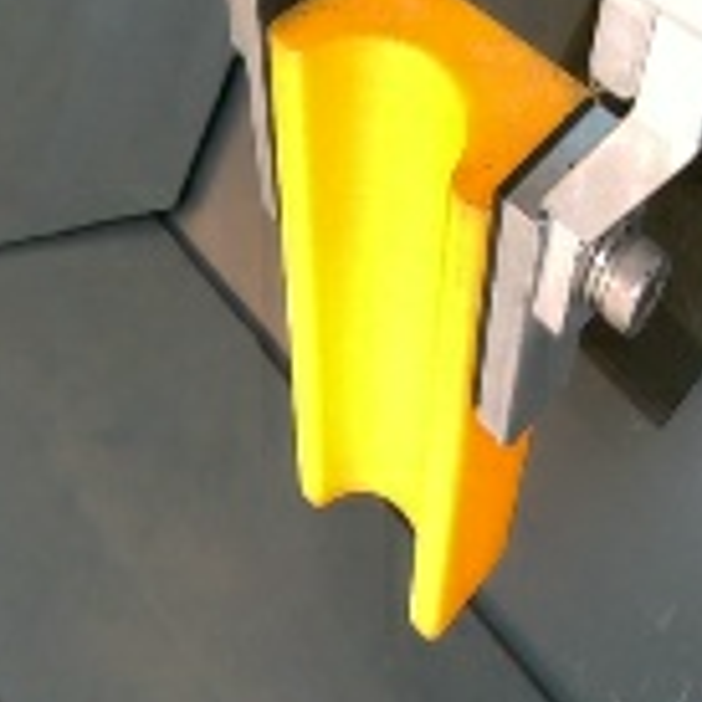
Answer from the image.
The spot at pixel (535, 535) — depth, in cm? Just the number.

40.0

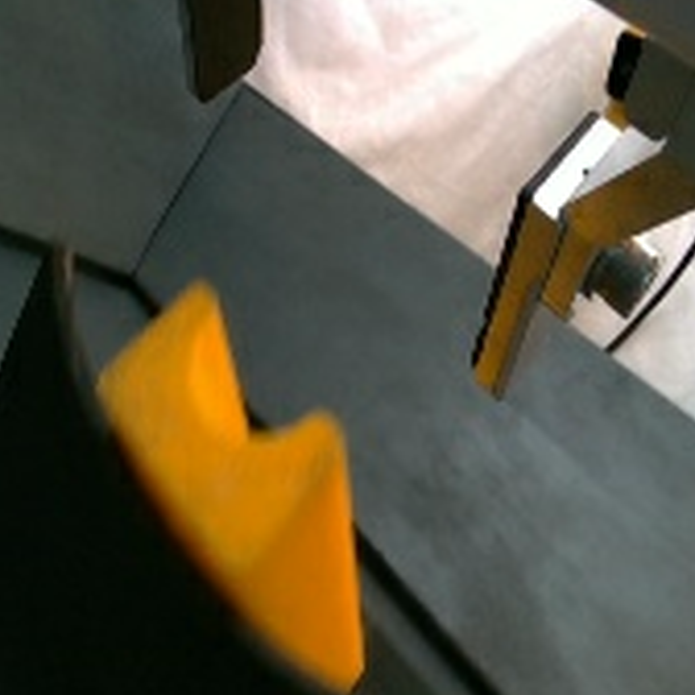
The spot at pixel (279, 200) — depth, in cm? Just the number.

50.5

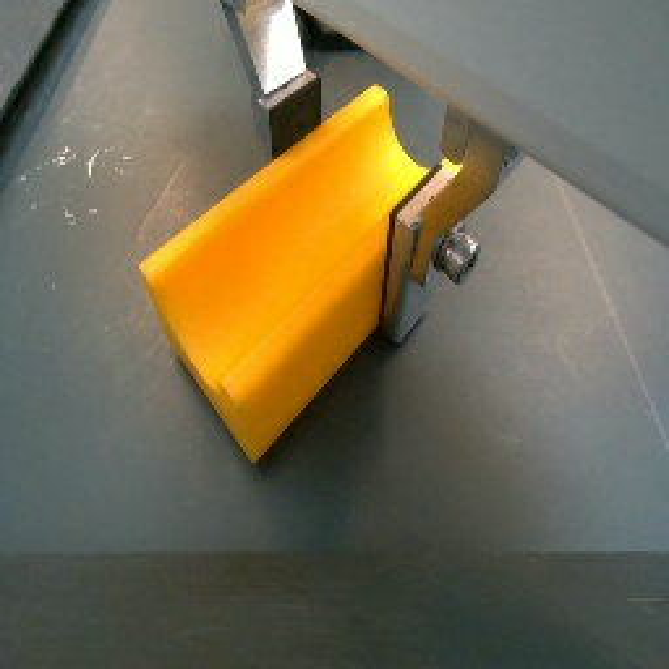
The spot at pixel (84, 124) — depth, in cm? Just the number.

19.8

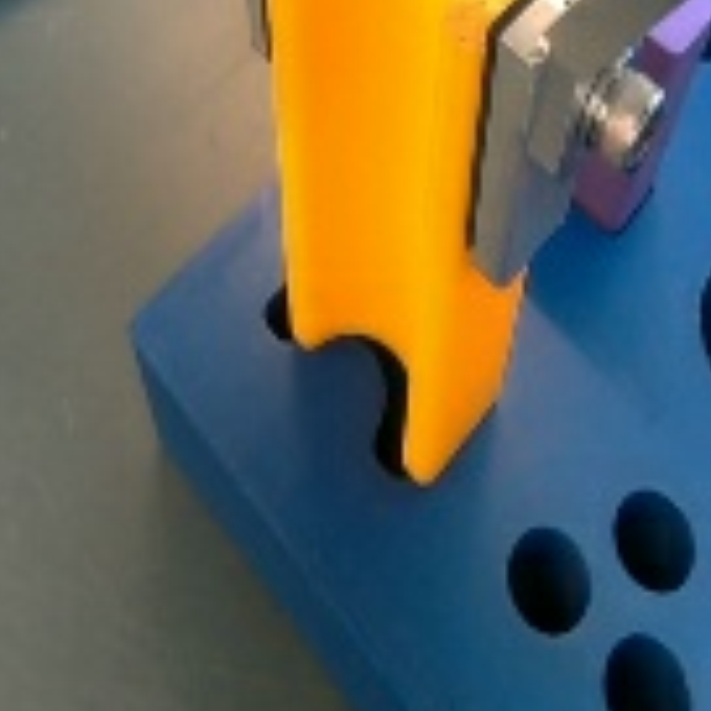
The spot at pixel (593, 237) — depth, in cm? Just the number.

22.3

